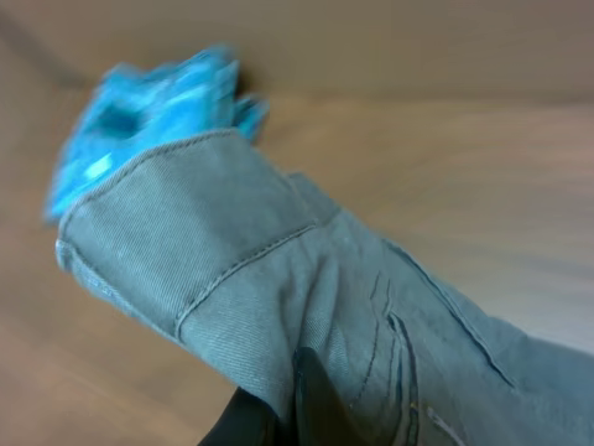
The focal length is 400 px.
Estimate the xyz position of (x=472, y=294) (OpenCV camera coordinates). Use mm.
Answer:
(135, 55, 312)

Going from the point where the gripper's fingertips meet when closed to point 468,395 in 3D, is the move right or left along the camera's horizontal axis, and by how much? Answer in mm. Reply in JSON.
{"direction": "right", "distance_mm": 109}

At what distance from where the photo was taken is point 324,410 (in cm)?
6.3

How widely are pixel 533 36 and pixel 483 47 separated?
0.125 ft

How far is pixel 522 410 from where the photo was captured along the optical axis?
0.811 ft

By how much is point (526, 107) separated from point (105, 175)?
17.35 inches

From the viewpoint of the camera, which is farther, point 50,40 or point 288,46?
point 50,40

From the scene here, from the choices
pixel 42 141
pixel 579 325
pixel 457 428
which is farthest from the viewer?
pixel 42 141

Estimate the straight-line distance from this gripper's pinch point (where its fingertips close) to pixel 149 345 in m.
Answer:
0.328

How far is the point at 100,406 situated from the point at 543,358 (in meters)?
0.366

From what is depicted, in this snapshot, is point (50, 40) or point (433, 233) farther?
point (50, 40)

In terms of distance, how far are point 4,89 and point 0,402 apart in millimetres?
492

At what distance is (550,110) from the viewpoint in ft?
1.208

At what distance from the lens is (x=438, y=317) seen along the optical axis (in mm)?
283

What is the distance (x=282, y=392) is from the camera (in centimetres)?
7.2

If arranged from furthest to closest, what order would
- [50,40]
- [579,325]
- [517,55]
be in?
[50,40] > [517,55] > [579,325]

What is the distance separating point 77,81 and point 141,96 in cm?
26.1

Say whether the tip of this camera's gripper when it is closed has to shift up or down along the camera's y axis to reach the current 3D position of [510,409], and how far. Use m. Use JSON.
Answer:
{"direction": "down", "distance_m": 0.080}

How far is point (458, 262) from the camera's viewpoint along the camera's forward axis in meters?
0.327

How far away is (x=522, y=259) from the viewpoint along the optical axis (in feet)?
1.027

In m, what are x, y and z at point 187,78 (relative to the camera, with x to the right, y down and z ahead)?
(-0.121, -0.159, 0.438)

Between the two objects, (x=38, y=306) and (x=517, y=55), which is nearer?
(x=517, y=55)

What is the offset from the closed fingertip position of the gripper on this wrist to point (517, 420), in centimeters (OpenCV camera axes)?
(13.6, 8.4, 14.9)

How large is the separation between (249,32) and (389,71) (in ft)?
0.501

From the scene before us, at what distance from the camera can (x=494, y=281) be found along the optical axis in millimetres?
311

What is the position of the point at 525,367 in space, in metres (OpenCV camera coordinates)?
(0.150, 0.095, 0.266)

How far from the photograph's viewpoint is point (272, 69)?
46.5 cm
